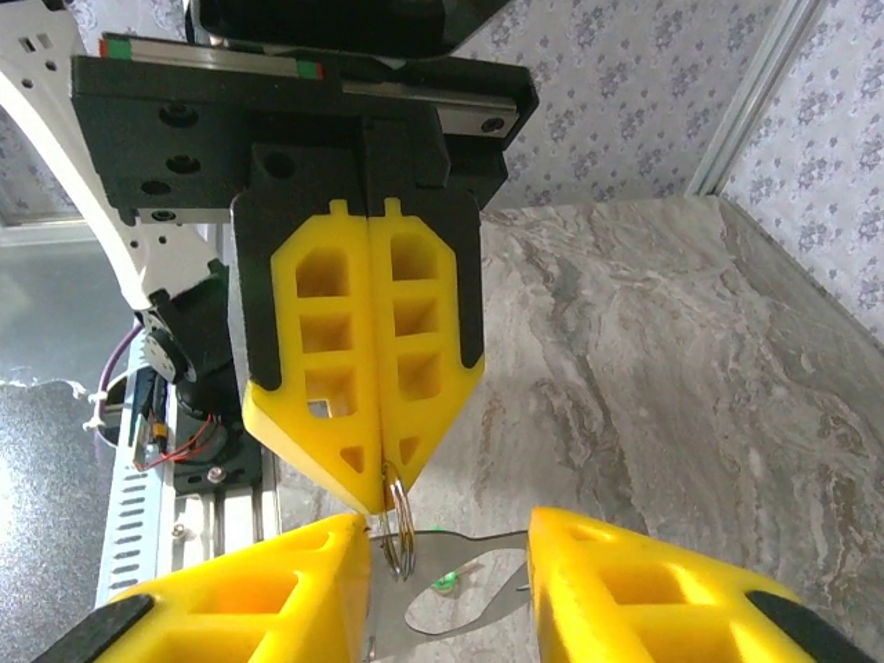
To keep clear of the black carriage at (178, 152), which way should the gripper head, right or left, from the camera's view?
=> right
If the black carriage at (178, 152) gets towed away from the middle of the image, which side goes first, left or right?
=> left
